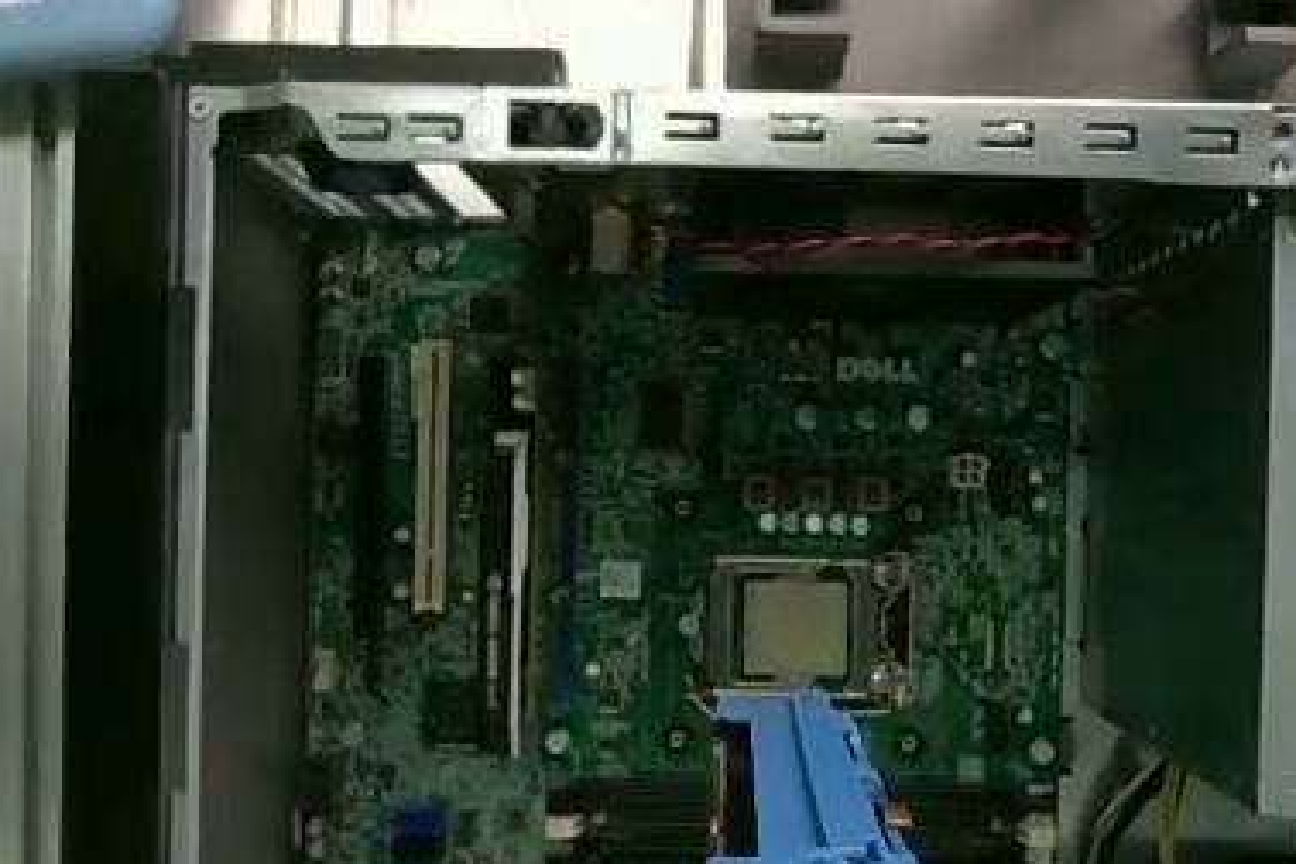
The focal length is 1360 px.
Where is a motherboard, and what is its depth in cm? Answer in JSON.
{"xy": [615, 498], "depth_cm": 43.9}
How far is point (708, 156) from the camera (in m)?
0.283
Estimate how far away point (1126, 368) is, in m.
0.414
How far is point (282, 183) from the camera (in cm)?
36.9
